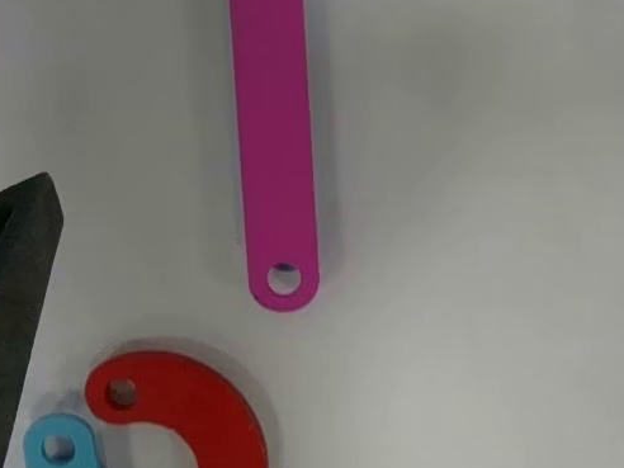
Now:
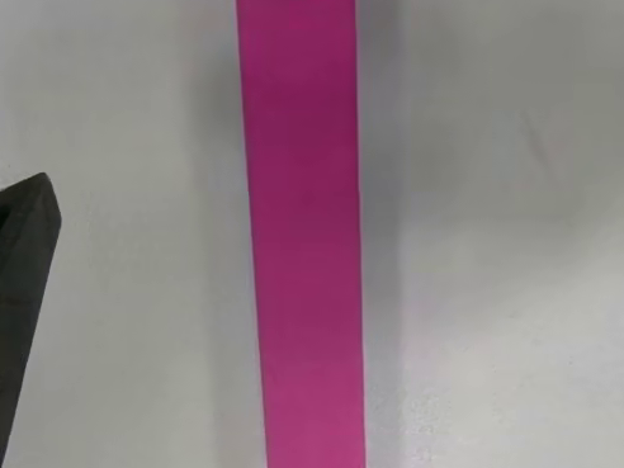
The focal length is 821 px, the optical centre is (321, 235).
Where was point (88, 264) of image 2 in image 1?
out of view
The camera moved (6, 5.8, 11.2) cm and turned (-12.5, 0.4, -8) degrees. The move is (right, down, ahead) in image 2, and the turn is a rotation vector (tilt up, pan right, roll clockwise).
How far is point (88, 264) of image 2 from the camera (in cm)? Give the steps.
Match in image 1: out of view, so can't triangulate
Depth ≈ 16.2 cm
